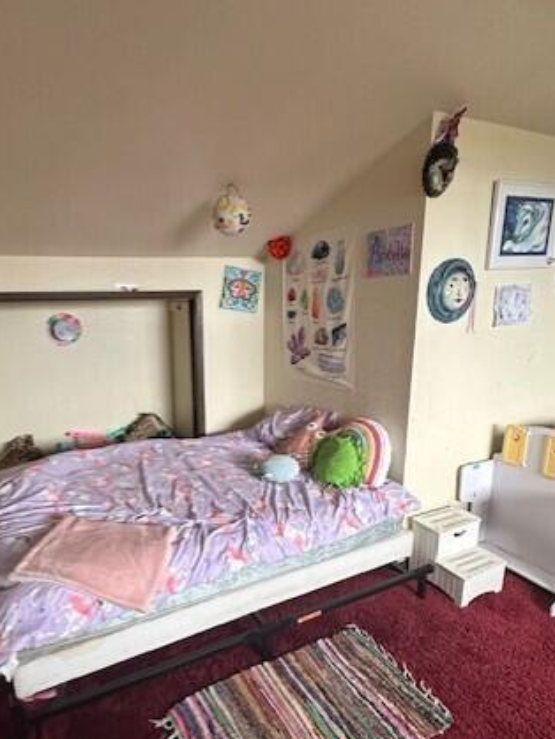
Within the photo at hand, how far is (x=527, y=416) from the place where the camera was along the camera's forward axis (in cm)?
282

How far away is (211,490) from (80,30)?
5.80ft

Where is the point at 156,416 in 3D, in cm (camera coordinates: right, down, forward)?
(-91, 36, 326)

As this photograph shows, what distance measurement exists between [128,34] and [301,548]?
6.20 ft

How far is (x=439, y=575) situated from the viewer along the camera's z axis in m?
2.27

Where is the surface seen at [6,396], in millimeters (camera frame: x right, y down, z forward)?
(-1798, 184, 2789)

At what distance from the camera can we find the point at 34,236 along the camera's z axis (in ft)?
7.62

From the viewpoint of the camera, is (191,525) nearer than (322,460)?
Yes

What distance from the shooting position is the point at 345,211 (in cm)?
255

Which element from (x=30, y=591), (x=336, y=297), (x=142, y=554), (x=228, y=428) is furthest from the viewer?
(x=228, y=428)

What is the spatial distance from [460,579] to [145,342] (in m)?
2.40

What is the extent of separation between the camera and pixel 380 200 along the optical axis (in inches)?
92.5

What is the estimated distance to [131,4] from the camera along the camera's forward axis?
4.40 feet

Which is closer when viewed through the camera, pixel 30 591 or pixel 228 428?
pixel 30 591

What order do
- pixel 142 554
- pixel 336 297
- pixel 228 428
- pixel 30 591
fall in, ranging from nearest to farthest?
pixel 30 591 < pixel 142 554 < pixel 336 297 < pixel 228 428

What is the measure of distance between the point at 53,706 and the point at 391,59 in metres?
2.47

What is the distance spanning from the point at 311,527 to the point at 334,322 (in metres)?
1.23

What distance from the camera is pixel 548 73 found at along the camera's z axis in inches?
79.6

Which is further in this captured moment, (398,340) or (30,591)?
(398,340)

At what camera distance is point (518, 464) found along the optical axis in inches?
99.6

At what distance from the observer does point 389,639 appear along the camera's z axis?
195 centimetres

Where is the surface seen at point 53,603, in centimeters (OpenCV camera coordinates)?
(-70, 73, 129)

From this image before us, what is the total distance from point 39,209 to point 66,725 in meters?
2.17
